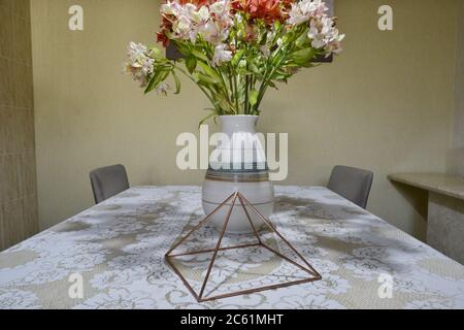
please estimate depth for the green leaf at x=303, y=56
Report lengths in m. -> 1.18 meters
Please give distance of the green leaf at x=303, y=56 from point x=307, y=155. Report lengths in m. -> 1.81 meters
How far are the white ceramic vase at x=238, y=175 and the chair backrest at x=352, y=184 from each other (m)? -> 1.04 meters
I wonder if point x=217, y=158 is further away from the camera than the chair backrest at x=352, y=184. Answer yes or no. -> no
